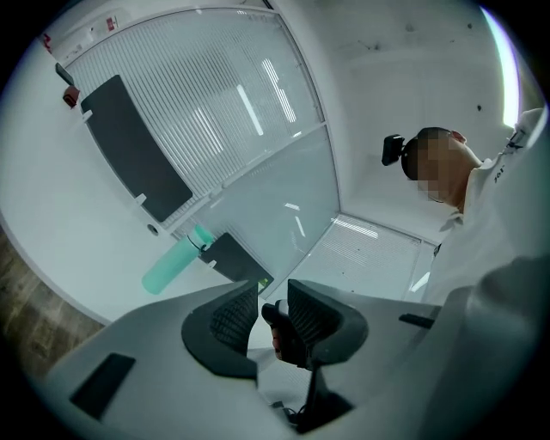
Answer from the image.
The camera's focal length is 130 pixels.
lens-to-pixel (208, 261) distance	31.6 inches.
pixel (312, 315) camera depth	2.8 inches.
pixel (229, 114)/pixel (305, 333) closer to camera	Pixel (305, 333).
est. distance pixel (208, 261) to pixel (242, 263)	11.0 inches.
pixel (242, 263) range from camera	39.0 inches.
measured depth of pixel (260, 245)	42.9 inches.
